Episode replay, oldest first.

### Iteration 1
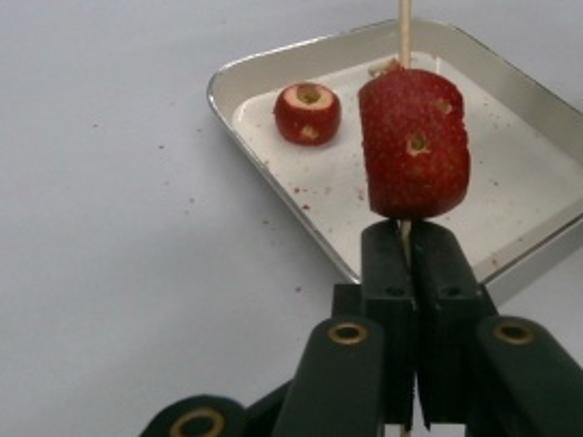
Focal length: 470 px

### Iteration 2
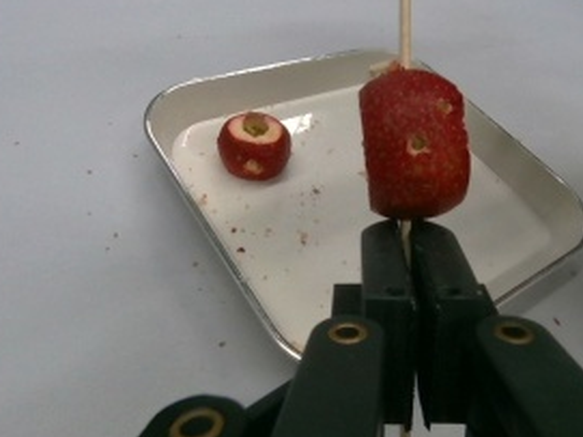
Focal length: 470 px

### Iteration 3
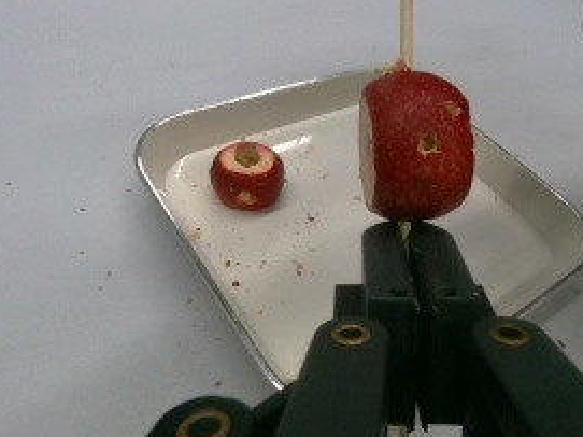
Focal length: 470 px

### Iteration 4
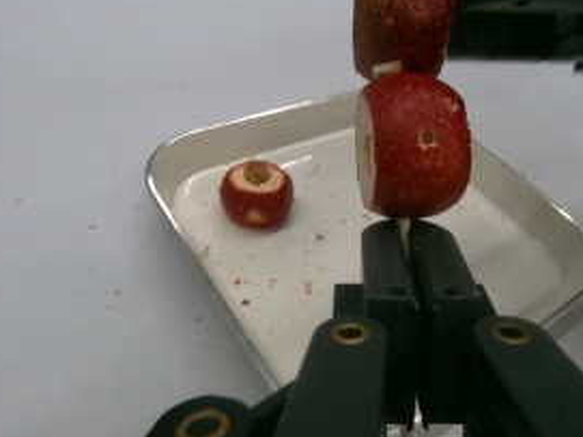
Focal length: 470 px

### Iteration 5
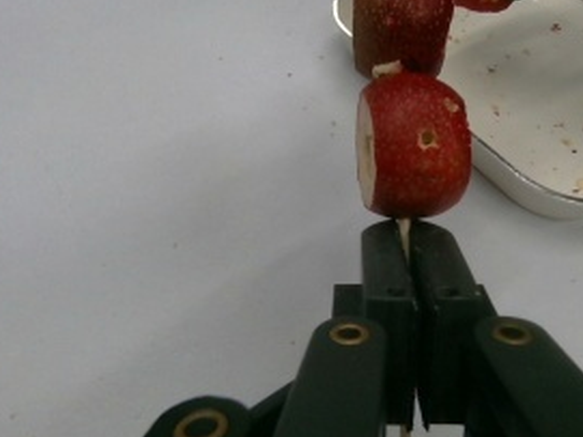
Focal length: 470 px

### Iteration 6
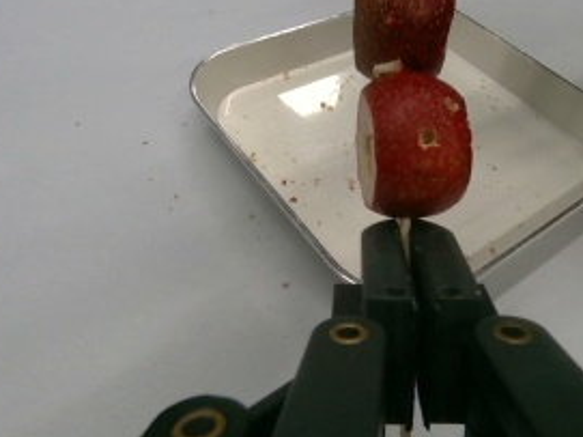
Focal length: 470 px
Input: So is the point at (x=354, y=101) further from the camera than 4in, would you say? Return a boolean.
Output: True
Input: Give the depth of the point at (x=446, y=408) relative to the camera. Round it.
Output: ~3in.
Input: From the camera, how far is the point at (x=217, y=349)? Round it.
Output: ~6in.
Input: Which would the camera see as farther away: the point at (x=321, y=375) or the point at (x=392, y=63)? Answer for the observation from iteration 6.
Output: The point at (x=392, y=63).
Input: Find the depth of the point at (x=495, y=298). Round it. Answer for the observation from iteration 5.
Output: ~6in.
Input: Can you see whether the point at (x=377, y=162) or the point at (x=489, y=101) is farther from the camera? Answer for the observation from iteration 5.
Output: The point at (x=489, y=101).
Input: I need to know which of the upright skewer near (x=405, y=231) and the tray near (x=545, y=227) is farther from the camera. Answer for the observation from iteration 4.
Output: The tray.
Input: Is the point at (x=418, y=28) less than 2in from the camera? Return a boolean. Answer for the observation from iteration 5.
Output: False
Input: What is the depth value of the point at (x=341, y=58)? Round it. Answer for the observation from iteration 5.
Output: ~8in.
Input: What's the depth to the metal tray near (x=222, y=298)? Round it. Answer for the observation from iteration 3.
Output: ~6in.
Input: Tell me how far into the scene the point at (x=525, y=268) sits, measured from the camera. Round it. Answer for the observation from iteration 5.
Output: ~6in.
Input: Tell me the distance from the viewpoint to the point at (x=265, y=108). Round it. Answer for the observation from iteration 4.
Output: ~10in.
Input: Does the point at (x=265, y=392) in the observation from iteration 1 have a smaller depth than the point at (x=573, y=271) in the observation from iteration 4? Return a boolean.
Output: True
